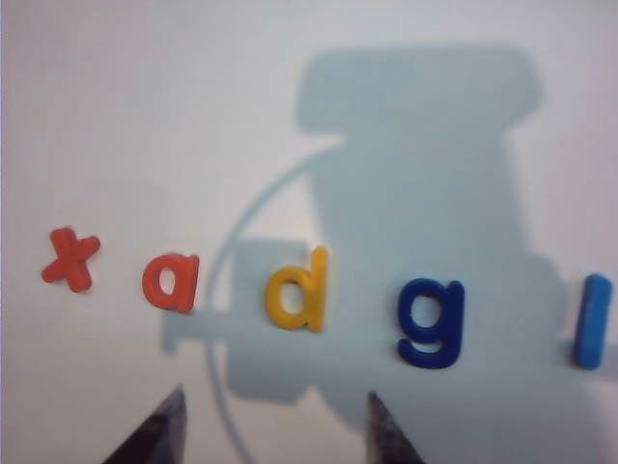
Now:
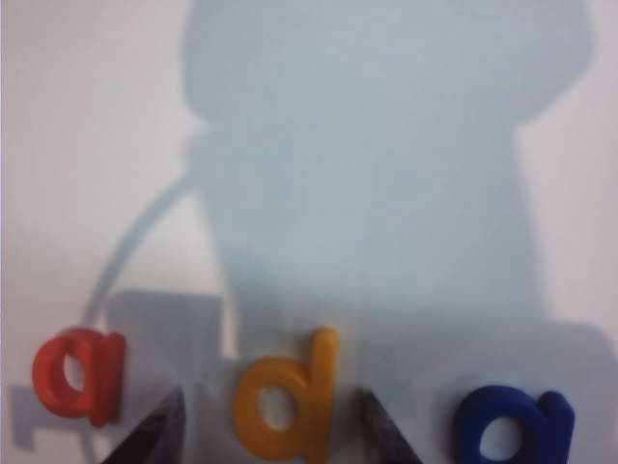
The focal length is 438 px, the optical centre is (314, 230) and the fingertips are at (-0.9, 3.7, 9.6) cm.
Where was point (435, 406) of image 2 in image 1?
[385, 293]
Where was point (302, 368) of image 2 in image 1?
[307, 272]
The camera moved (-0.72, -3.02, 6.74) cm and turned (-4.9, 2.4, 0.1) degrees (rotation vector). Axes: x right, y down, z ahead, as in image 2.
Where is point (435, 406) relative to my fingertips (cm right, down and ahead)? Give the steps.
Match in image 1: (385, 293)
Lens distortion: small
Without the rotation = (385, 293) rotated by (4.9, -2.4, -0.1) degrees = (366, 255)
Parallax in y = 255 - 406 = -151 px
Pixels from centre = 255 - 230 = 25 px
Depth = (focal length * move down - pixels from centre * move ahead) / parallax = (438 * (-3.02) - 25 * 6.74) / (-151) = (-1322.76 - 168.5) / (-151) = -1491.26 / (-151) = 9.9 cm
Right of the camera = (x - centre x) * depth / focal length = (435 - 314) * 9.9 / 438 = 2.7 cm
Down from the camera = (y - centre y) * depth / focal length = (406 - 230) * 9.9 / 438 = 4.0 cm
Offset = (right, down, depth) - fingertips = (2.7, 4.0, 9.9) - (-0.9, 3.7, 9.6) = (3.6, 0.3, 0.3) cm
Between the fingers? maybe
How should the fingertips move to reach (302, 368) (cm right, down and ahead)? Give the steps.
Match in image 1: (307, 272)
Lens distortion: small
Without the rotation = (307, 272) rotated by (4.9, -2.4, -0.1) degrees = (289, 234)
Parallax in y = 234 - 368 = -134 px
Pixels from centre = 234 - 230 = 4 px
Depth = (focal length * move down - pixels from centre * move ahead) / parallax = (438 * (-3.02) - 4 * 6.74) / (-134) = (-1322.76 - 26.96) / (-134) = -1349.72 / (-134) = 10.1 cm
Right of the camera = (x - centre x) * depth / focal length = (302 - 314) * 10.1 / 438 = -0.3 cm
Down from the camera = (y - centre y) * depth / focal length = (368 - 230) * 10.1 / 438 = 3.2 cm
Offset = (right, down, depth) - fingertips = (-0.3, 3.2, 10.1) - (-0.9, 3.7, 9.6) = (0.6, -0.5, 0.5) cm
Between the fingers? maybe
